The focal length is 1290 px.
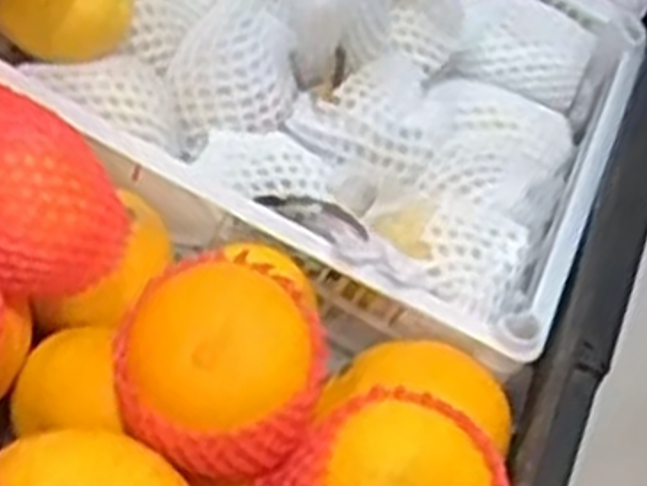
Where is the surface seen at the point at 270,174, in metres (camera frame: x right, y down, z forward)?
(-0.027, -0.034, 0.654)

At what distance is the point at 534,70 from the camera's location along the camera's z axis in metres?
0.758

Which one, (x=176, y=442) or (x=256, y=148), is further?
(x=256, y=148)

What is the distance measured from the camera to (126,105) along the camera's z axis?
2.111 feet

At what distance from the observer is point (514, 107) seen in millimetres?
738

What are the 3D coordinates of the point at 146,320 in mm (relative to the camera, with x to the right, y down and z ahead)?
(-70, 30, 510)

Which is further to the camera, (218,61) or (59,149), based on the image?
(218,61)

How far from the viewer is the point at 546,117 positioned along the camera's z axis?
0.746 m

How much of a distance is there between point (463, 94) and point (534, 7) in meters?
0.083

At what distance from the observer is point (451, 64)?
2.473 ft

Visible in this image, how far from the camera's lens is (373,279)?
611mm

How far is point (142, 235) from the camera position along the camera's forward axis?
1.974 ft

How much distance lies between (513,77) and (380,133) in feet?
0.395

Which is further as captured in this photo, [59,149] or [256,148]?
[256,148]

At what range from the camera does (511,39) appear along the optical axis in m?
0.770

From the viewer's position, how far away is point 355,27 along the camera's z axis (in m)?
0.678

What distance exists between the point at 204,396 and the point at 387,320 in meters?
0.168

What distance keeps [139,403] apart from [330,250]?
0.147 m

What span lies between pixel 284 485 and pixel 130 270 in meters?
0.132

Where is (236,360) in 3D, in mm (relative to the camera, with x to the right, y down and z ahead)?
(-34, 46, 499)

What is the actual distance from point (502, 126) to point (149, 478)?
32.5cm
